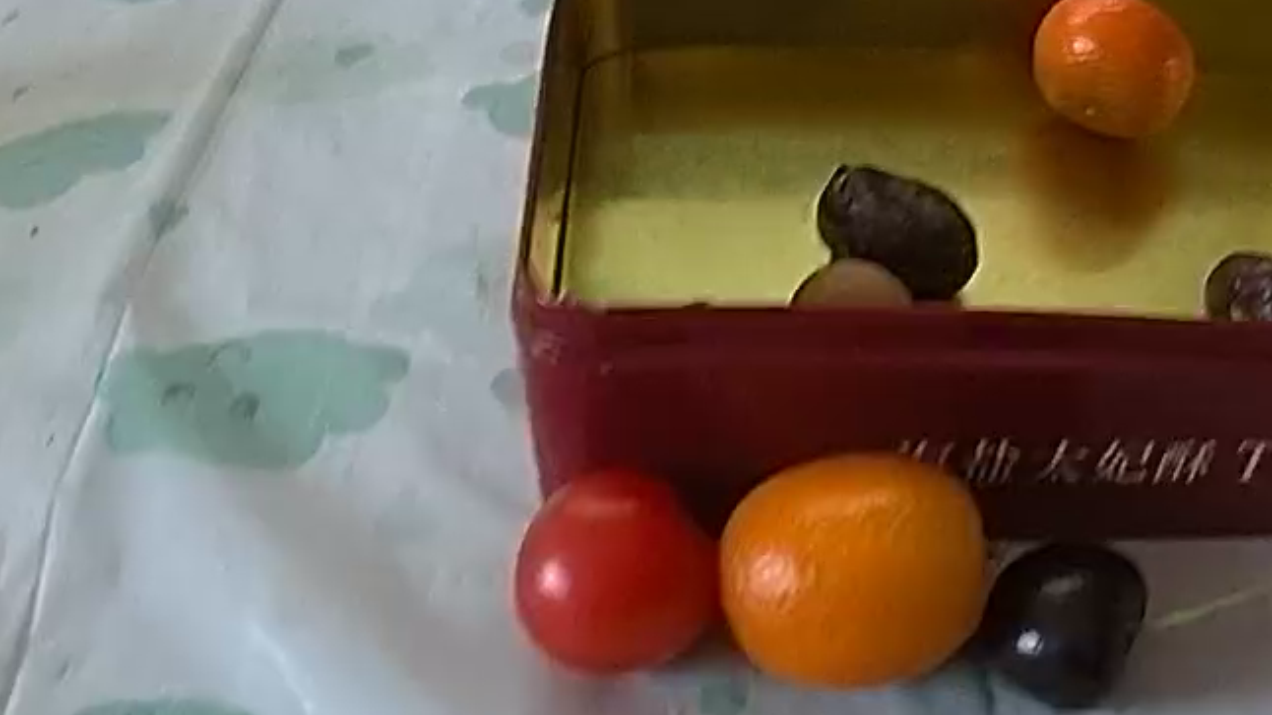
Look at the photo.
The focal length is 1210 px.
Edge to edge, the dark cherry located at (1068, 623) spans 0.024 m.
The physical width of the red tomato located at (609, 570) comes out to 0.031 m.
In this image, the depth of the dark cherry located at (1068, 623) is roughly 0.175 m.
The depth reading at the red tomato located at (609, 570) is 0.179 m.
